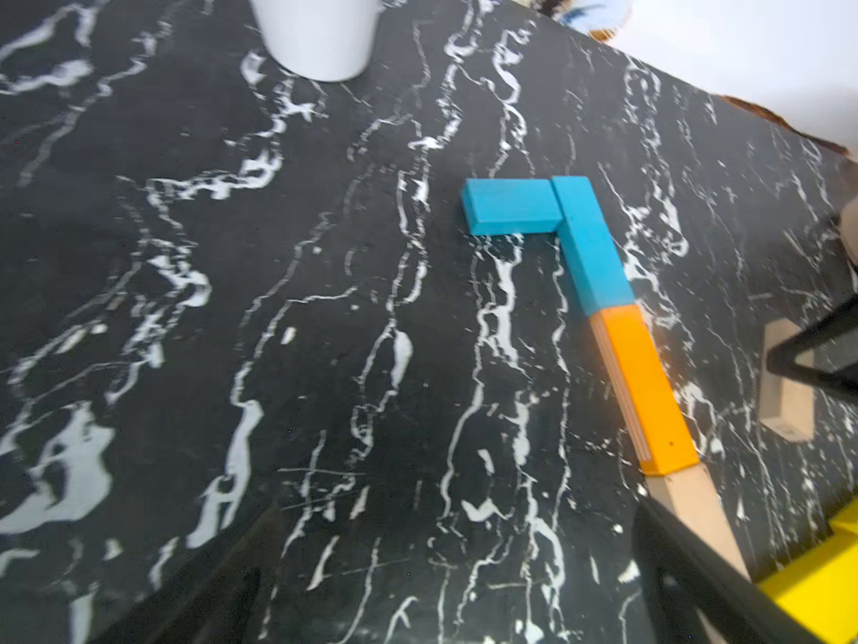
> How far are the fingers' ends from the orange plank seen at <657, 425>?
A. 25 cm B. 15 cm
B
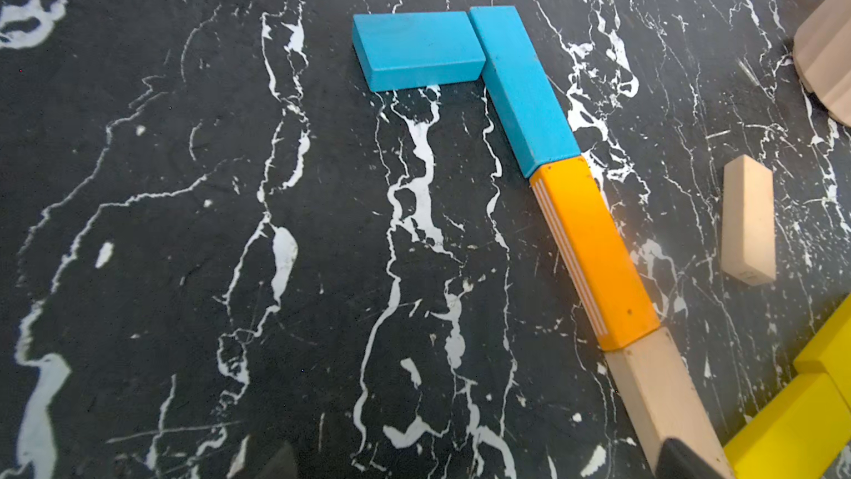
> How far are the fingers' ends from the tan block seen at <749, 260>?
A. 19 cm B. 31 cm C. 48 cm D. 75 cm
A
